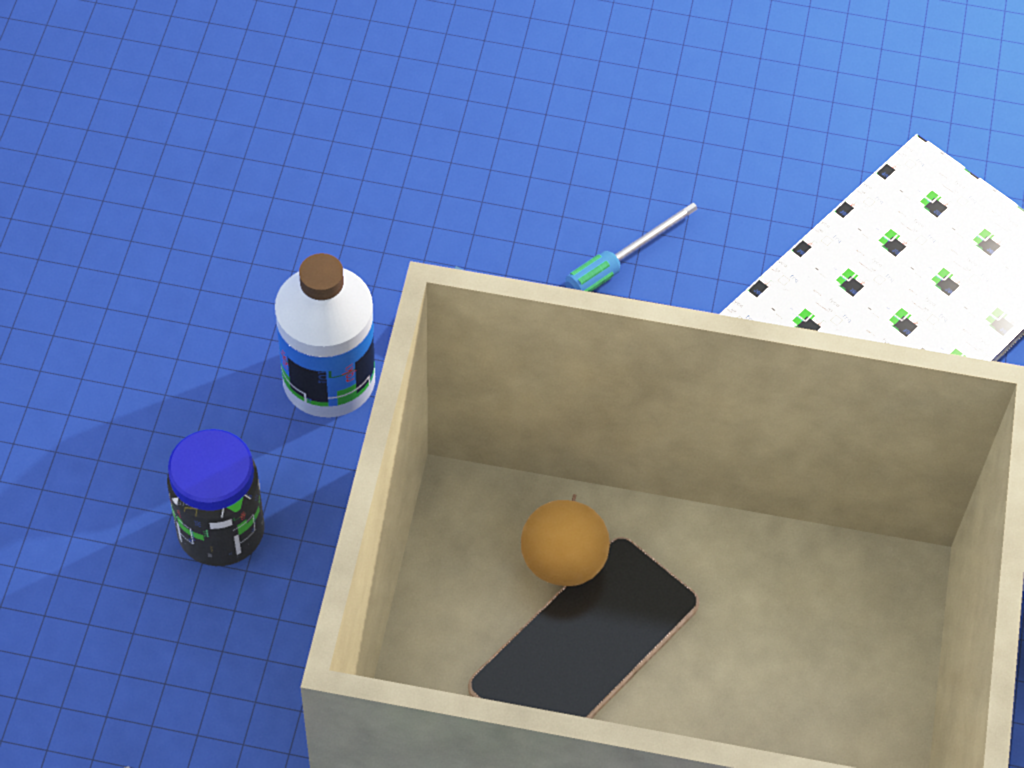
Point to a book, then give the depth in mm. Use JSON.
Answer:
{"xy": [906, 263], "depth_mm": 1745}

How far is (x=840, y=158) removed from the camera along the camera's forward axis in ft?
5.95

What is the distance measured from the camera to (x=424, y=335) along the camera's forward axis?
1.52 m

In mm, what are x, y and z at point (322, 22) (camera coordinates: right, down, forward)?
(-151, -289, 1871)

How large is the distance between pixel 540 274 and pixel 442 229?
0.08m

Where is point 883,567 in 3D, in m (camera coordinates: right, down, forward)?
(0.258, 0.127, 1.624)

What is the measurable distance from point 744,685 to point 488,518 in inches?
8.39

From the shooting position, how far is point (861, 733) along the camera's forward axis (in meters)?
1.56

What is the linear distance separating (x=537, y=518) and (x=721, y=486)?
5.47 inches

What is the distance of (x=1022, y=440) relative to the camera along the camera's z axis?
142.8 centimetres

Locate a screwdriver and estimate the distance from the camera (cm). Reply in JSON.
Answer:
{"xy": [611, 261], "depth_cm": 173.4}

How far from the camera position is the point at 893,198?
5.828ft

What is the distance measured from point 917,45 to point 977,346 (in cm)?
29.7

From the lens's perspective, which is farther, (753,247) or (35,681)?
(753,247)

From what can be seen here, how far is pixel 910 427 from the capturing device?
1.51 meters

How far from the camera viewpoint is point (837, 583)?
1.62 meters

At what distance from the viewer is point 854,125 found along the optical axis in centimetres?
183.1

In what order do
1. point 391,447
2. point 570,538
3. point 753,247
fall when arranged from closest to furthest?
point 391,447 < point 570,538 < point 753,247
